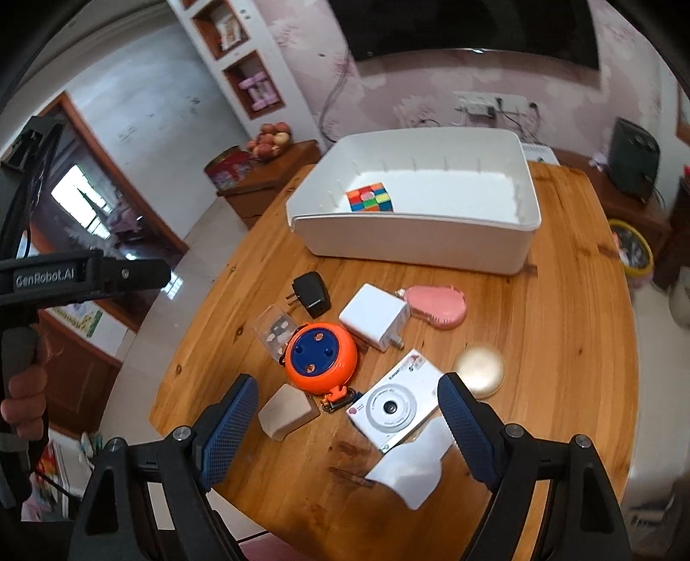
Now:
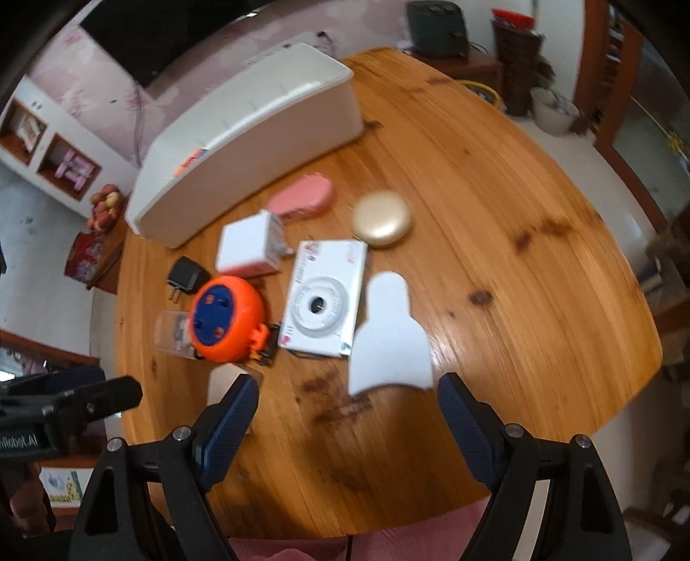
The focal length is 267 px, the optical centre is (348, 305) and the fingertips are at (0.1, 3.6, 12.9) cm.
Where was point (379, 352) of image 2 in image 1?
[402, 467]
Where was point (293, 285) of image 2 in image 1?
[384, 378]
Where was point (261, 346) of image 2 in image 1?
[333, 400]
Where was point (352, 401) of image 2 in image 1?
[363, 477]
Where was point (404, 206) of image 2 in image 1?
[500, 376]
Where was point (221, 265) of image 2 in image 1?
[344, 316]
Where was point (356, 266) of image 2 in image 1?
[433, 400]
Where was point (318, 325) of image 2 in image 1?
[380, 421]
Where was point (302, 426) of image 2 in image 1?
[319, 465]
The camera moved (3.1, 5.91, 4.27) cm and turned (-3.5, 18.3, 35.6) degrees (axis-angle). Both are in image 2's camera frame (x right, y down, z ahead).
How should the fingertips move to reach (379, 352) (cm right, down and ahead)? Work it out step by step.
Same point in image 1: (402, 467)
Lens distortion: too large to triangulate
Depth: about 16.6 cm
Right of the camera = (x - centre x) * depth / focal length = (379 - 348) * 16.6 / 267 = 1.9 cm
Down from the camera = (y - centre y) * depth / focal length = (352 - 305) * 16.6 / 267 = 2.9 cm
From the fingertips = (right, down, depth) - fingertips = (1.9, 2.9, 16.6) - (0.1, 3.6, 12.9) = (1.8, -0.7, 3.7) cm
Between the fingers? no
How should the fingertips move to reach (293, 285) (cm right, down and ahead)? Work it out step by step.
Same point in image 1: (384, 378)
Lens distortion: small
With the camera's turn undone = (384, 378) rotated by (3.5, -18.3, -35.6) degrees = (334, 353)
Shift in y = 353 - 285 = 68 px
Pixels from centre = 353 - 305 = 48 px
Depth = (focal length * move down - pixels from centre * move ahead) / shift = (267 * 5.91 - 48 * 4.27) / 68 = (1577.97 - 204.96) / 68 = 1373.01 / 68 = 20.2 cm
Right of the camera = (x - centre x) * depth / focal length = (293 - 348) * 20.2 / 267 = -4.2 cm
Down from the camera = (y - centre y) * depth / focal length = (285 - 305) * 20.2 / 267 = -1.5 cm
From the fingertips = (right, down, depth) - fingertips = (-4.2, -1.5, 20.2) - (0.1, 3.6, 12.9) = (-4.3, -5.1, 7.3) cm
Between the fingers? no
